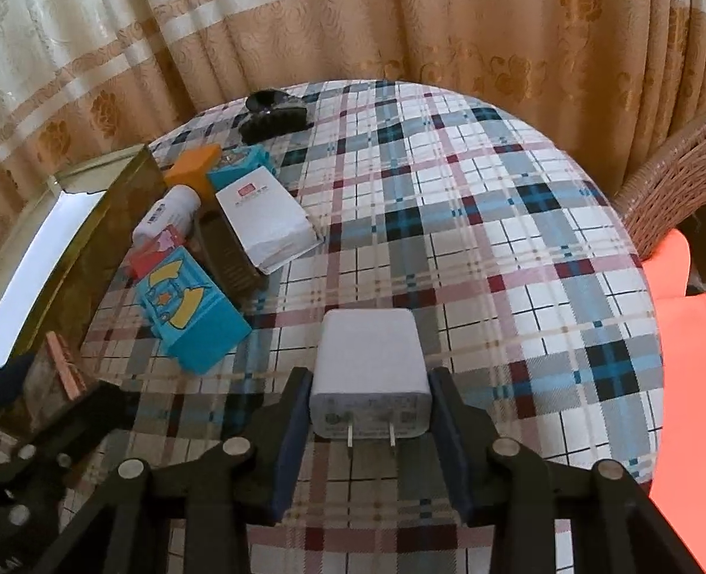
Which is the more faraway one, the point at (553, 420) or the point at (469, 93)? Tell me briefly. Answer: The point at (469, 93) is deeper.
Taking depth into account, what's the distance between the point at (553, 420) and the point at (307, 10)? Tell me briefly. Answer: Straight line: 47.0 centimeters.
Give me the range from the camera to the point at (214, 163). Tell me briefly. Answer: About 25.2 centimeters from the camera.
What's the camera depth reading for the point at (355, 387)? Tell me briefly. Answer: The depth is 10.3 centimeters.
